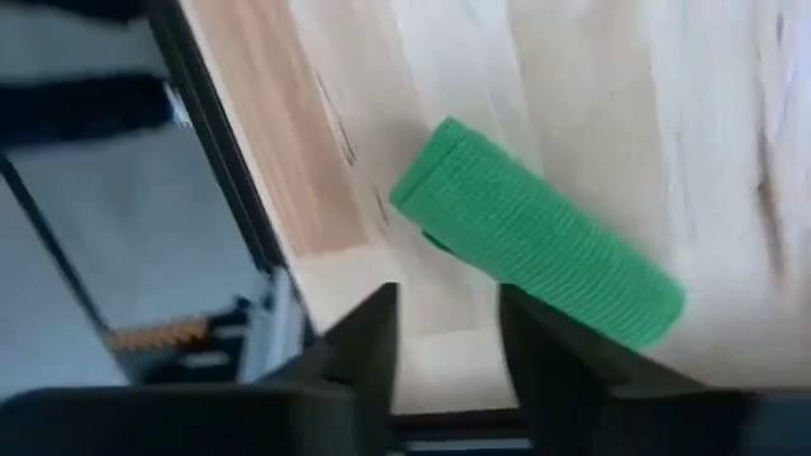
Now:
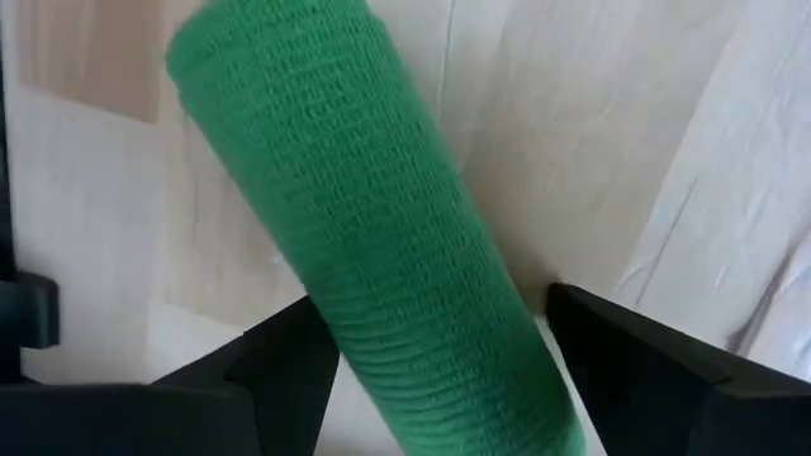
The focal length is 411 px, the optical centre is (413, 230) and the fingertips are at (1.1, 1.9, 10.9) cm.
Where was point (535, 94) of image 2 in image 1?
[560, 127]
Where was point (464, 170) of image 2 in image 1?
[545, 177]
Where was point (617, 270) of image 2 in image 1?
[663, 190]
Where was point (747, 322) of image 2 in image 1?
[763, 175]
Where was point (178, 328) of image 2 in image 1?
[442, 349]
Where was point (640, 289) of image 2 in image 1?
[683, 194]
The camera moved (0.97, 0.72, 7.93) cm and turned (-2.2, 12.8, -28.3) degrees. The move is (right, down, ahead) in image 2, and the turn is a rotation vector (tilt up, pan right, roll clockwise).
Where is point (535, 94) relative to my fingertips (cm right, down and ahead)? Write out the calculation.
In image 1: (560, 127)
Lens distortion: small
With the camera's turn undone = (560, 127) rotated by (2.2, -12.8, 28.3) degrees = (499, 174)
Disparity in y = 174 - 94 = 80 px
Pixels from centre = 174 - 230 = -56 px
Depth = (focal length * move down - pixels from centre * move ahead) / disparity = (411 * 0.72 - (-56) * 7.93) / 80 = (295.92 - (-444.08)) / 80 = 740 / 80 = 9.2 cm
Right of the camera = (x - centre x) * depth / focal length = (535 - 413) * 9.2 / 411 = 2.7 cm
Down from the camera = (y - centre y) * depth / focal length = (94 - 230) * 9.2 / 411 = -3.0 cm
Offset = (right, down, depth) - fingertips = (2.7, -3.0, 9.2) - (1.1, 1.9, 10.9) = (1.6, -4.9, -1.7) cm
Would the fingertips close on that exact spot? no
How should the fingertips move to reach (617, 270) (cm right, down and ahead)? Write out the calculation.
In image 1: (663, 190)
Lens distortion: small
With the camera's turn undone = (663, 190) rotated by (2.2, -12.8, 28.3) degrees = (548, 270)
Disparity in x = 548 - 617 = -69 px
Pixels from centre = 548 - 413 = 135 px
Depth = (focal length * move right - pixels from centre * move ahead) / disparity = (411 * 0.97 - 135 * 7.93) / (-69) = (398.67 - 1070.55) / (-69) = -671.88 / (-69) = 9.7 cm
Right of the camera = (x - centre x) * depth / focal length = (617 - 413) * 9.7 / 411 = 4.8 cm
Down from the camera = (y - centre y) * depth / focal length = (270 - 230) * 9.7 / 411 = 0.9 cm
Offset = (right, down, depth) - fingertips = (4.8, 0.9, 9.7) - (1.1, 1.9, 10.9) = (3.7, -1.0, -1.2) cm
Would the fingertips close on that exact spot? maybe
